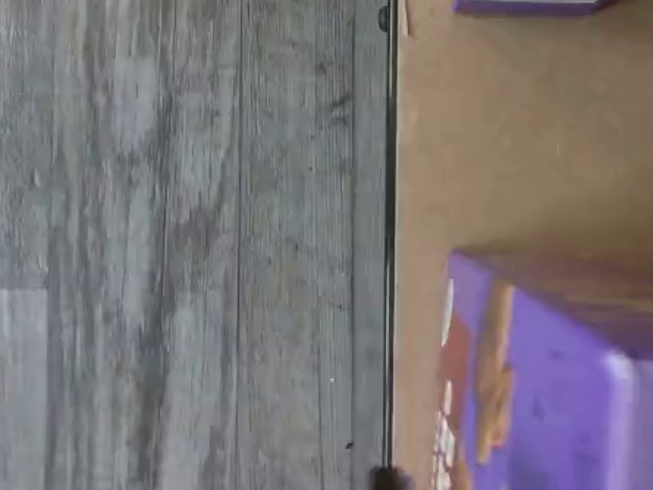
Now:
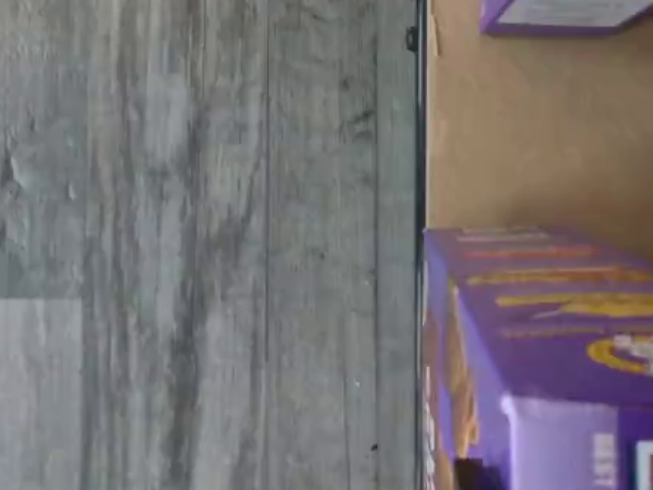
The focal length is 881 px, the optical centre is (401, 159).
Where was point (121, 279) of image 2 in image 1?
[87, 269]
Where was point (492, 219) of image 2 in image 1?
[465, 208]
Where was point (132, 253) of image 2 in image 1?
[100, 242]
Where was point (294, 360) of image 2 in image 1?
[267, 354]
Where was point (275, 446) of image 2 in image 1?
[246, 444]
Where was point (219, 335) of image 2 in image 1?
[189, 328]
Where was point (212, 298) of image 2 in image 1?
[181, 289]
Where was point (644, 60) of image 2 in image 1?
[628, 41]
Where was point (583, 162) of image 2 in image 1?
[562, 148]
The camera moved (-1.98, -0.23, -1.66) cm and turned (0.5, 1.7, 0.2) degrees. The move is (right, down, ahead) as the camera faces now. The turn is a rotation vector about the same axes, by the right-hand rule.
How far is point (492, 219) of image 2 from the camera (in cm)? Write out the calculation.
Match in image 1: (465, 208)
Lens distortion: small
With the camera's turn undone = (465, 208) rotated by (-0.5, -1.7, -0.2) degrees = (439, 215)
Parallax in x = 439 − 492 = -53 px
Pixels from centre = 439 − 401 = 38 px
Depth = (focal length × move right − pixels from centre × move ahead) / parallax = (881 × (-1.98) − 38 × (-1.66)) / (-53) = (-1744.38 − (-63.08)) / (-53) = -1681.3 / (-53) = 31.7 cm
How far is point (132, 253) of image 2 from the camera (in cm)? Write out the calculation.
Match in image 1: (100, 242)
Lens distortion: small
With the camera's turn undone = (100, 242) rotated by (-0.5, -1.7, -0.2) degrees = (71, 252)
Parallax in x = 71 − 132 = -61 px
Pixels from centre = 71 − 401 = -330 px
Depth = (focal length × move right − pixels from centre × move ahead) / parallax = (881 × (-1.98) − (-330) × (-1.66)) / (-61) = (-1744.38 − 547.8) / (-61) = -2292.18 / (-61) = 37.6 cm
